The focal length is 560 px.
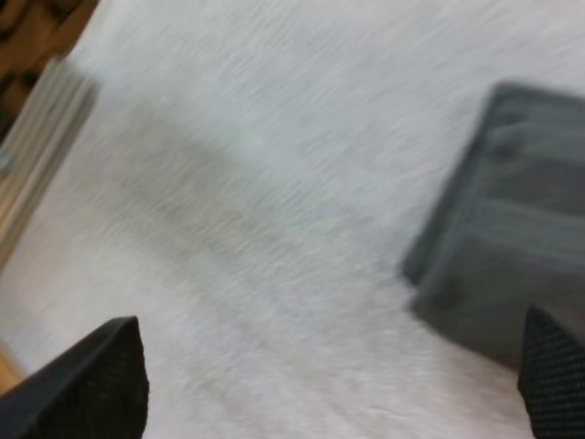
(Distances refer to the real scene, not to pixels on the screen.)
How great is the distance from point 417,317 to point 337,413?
0.078 m

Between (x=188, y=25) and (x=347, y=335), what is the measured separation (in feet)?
1.041

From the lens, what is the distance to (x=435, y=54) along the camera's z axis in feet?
1.223

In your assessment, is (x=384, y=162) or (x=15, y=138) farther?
(x=15, y=138)

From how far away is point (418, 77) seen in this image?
0.375 meters

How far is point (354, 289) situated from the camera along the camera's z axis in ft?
1.191

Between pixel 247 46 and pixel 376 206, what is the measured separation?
0.617 feet

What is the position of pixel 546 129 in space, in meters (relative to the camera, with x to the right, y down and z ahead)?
(0.144, -0.058, 0.327)

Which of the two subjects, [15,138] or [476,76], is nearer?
[476,76]

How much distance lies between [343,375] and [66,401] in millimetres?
292

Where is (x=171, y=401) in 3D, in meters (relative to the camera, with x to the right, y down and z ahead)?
(-0.093, 0.127, 0.410)

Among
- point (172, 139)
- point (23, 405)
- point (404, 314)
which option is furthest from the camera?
point (172, 139)

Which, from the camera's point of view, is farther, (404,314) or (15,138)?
(15,138)

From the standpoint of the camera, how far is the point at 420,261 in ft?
1.135

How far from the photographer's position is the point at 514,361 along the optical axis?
307mm

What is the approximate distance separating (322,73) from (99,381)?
1.184 feet

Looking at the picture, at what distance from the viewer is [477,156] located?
34.4cm

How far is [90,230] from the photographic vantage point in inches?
19.76

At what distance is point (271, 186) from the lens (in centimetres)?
41.5

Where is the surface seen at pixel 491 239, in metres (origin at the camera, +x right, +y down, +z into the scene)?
(0.113, 0.007, 0.329)

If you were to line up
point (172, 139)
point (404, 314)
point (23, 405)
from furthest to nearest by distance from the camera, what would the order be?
1. point (172, 139)
2. point (404, 314)
3. point (23, 405)

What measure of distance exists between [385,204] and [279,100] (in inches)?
5.01

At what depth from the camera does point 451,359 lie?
0.324 m
